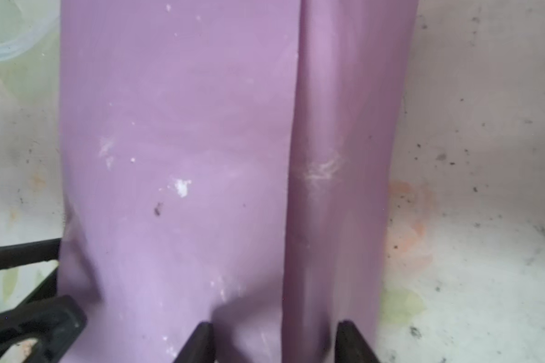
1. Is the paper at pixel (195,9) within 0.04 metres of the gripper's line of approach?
No
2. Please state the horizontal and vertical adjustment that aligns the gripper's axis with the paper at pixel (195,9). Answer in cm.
Left: 2.4 centimetres; up: 8.4 centimetres
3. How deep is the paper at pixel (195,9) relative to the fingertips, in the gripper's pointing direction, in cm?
Roughly 5.0 centimetres
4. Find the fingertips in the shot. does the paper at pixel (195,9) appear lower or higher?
Higher
